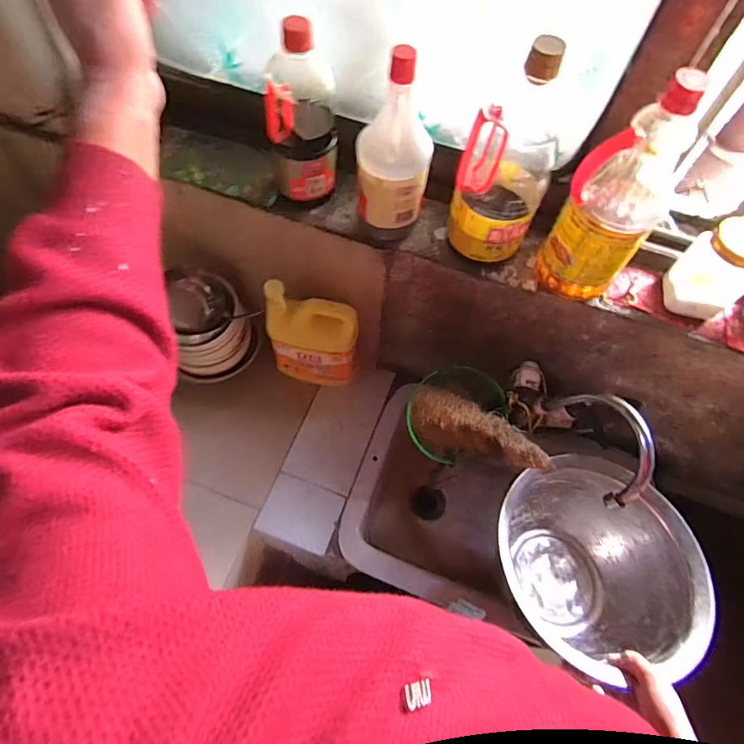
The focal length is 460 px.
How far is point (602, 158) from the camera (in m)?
0.463
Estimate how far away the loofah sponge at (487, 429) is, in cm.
68.5
